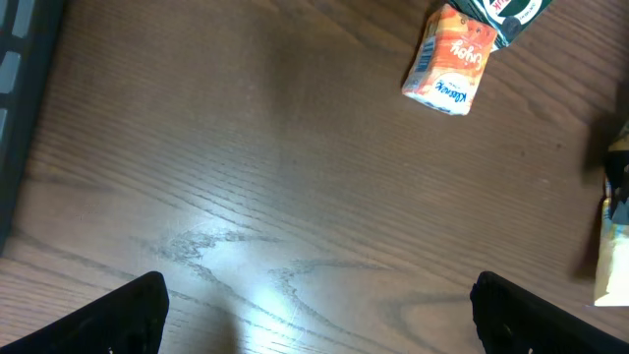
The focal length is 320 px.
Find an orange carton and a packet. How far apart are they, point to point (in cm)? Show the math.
Orange carton: at (442, 83), depth: about 25.1 cm
Packet: at (509, 15), depth: about 25.4 cm
Gap across the image: about 7.9 cm
Depth gap = 25.4 - 25.1 = 0.3 cm
Distance = sqrt(gap across the image^2 + depth gap^2) = sqrt(7.9^2 + 0.3^2) = 7.9 cm
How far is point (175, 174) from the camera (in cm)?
26.2
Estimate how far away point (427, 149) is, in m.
0.292
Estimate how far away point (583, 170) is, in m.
0.321
